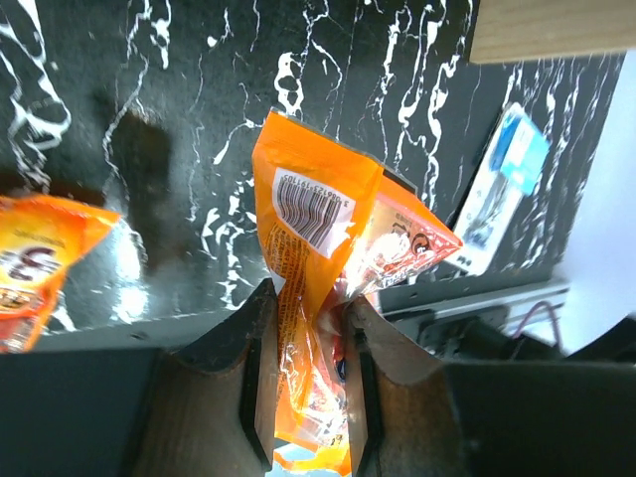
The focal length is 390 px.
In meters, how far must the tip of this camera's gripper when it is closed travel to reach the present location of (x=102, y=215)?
0.148

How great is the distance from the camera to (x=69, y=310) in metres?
0.249

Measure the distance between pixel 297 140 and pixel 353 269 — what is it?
0.043m

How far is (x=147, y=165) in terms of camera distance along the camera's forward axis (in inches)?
9.90

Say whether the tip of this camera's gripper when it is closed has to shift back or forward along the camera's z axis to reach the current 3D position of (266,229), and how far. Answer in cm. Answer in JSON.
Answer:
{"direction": "back", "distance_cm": 2.3}

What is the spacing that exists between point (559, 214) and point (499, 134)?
0.797ft

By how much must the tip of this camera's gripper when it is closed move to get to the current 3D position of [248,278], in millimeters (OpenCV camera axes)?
(-56, 11, 170)

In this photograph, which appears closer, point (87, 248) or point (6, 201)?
point (6, 201)

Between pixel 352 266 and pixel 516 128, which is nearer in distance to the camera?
pixel 352 266

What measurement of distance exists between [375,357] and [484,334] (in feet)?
1.561

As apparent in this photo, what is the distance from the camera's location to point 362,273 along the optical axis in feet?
0.402

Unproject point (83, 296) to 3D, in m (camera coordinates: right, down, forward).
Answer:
(-0.154, 0.036, 0.252)

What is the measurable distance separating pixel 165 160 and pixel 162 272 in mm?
80

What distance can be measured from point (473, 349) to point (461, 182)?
0.216 metres

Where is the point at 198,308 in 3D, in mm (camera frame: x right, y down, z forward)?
(-94, 52, 301)

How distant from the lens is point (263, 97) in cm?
28.2

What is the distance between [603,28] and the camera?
295mm

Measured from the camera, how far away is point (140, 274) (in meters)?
0.269

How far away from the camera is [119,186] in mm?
245

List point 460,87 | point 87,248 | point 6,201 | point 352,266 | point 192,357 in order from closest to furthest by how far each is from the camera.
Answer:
1. point 192,357
2. point 352,266
3. point 6,201
4. point 87,248
5. point 460,87

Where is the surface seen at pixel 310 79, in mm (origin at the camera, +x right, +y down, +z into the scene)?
(-7, -126, 298)

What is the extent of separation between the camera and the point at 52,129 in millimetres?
218

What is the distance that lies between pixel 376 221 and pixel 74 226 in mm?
182

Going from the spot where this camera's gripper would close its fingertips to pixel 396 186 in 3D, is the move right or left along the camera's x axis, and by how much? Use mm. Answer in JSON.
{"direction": "right", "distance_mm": 26}

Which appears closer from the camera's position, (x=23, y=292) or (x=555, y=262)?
(x=23, y=292)

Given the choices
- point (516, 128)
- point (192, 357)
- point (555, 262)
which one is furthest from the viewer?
point (555, 262)

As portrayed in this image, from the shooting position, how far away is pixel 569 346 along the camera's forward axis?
2.350ft
